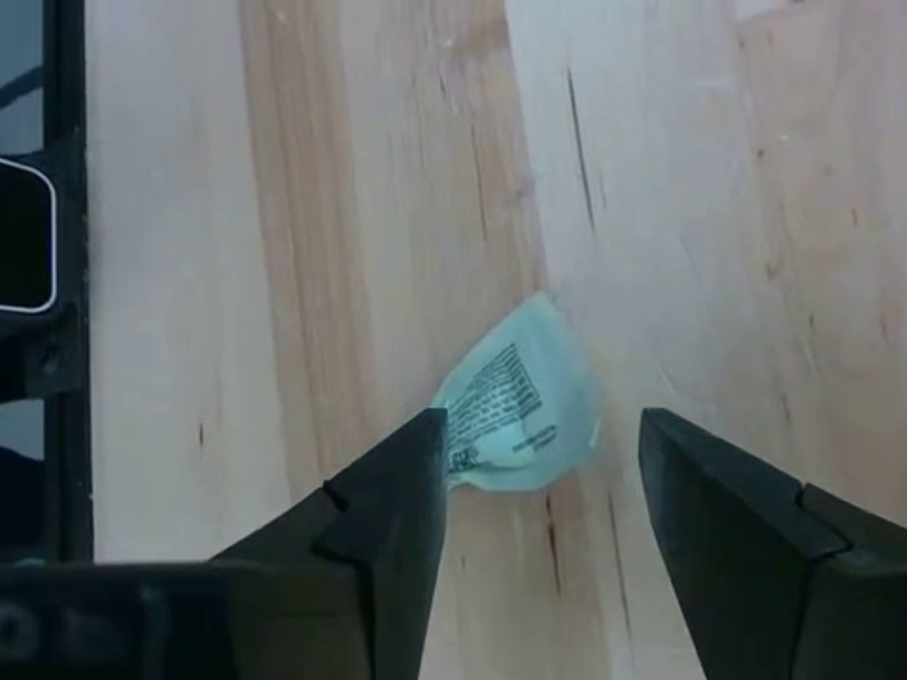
Prompt: how far the pale green packet from gripper fingers
Answer in m.
Response: 0.014 metres.

